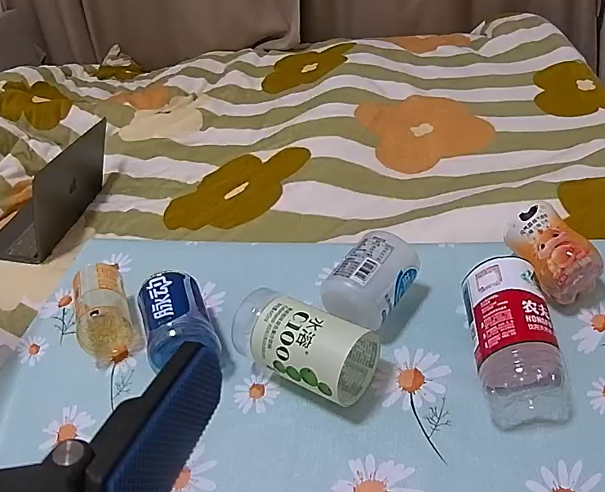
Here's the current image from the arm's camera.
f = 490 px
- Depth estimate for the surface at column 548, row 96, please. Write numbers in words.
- Thirty-eight inches
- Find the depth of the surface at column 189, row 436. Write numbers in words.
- Four inches
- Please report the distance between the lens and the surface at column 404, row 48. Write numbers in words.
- Fifty-two inches
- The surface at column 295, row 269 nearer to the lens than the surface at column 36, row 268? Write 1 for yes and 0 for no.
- 1
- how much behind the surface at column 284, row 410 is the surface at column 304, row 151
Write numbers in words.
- Twenty-two inches
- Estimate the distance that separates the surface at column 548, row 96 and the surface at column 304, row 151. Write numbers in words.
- Twenty-two inches
